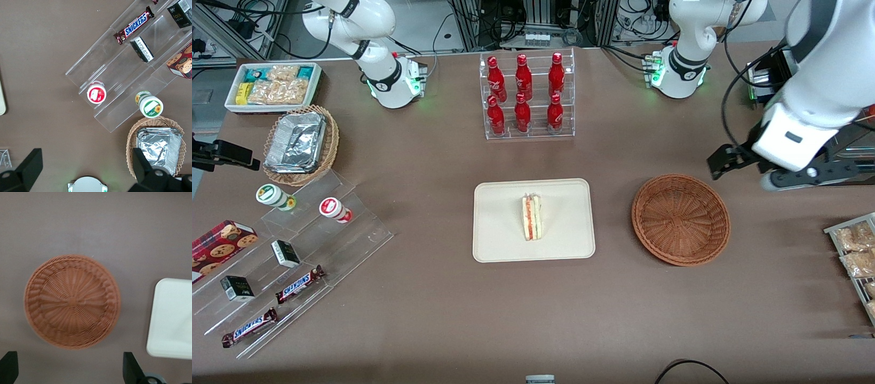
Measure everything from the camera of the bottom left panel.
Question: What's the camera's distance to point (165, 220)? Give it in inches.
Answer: about 22.8 inches

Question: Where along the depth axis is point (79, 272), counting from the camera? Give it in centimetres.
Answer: about 57.4 centimetres

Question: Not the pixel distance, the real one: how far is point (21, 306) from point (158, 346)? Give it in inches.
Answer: about 19.1 inches

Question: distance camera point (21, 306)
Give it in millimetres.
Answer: about 592 millimetres

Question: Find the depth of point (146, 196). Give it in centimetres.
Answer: about 57.0 centimetres

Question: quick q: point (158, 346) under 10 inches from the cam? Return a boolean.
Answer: false

